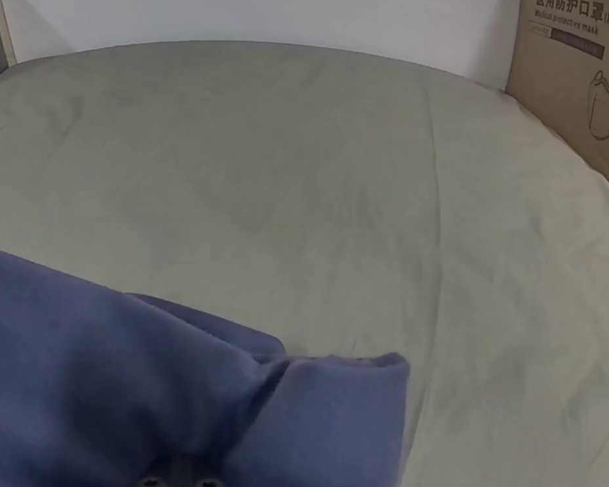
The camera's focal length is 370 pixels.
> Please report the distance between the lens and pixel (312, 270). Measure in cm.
20.1 cm.
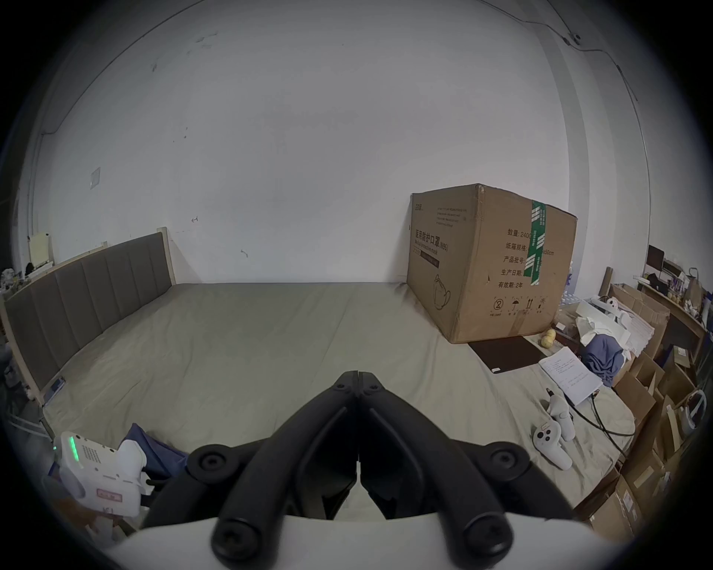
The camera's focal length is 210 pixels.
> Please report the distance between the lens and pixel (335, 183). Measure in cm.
99.5 cm.
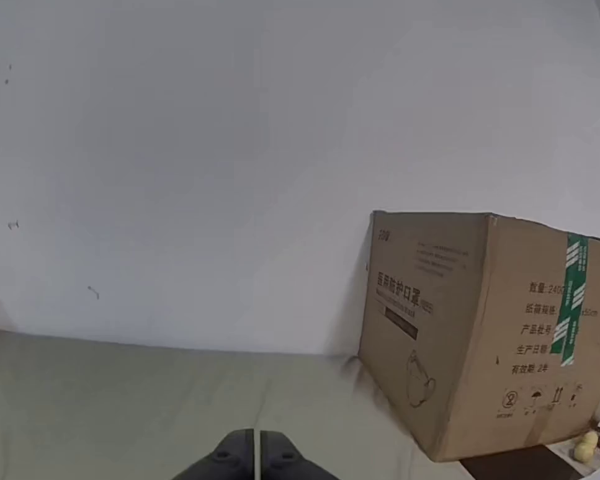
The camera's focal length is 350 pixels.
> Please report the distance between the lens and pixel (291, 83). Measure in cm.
109.9 cm.
